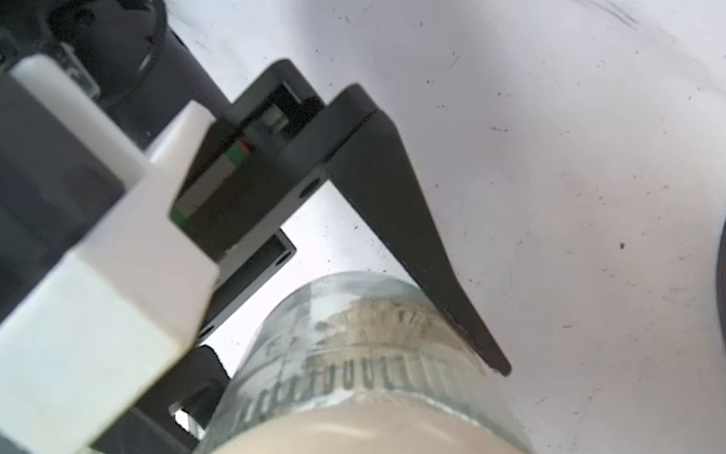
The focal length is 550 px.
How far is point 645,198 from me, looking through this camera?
~29.8 cm
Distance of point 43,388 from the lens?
~7.4 cm
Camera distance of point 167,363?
~7.7 cm
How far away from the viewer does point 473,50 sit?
~36.3 cm
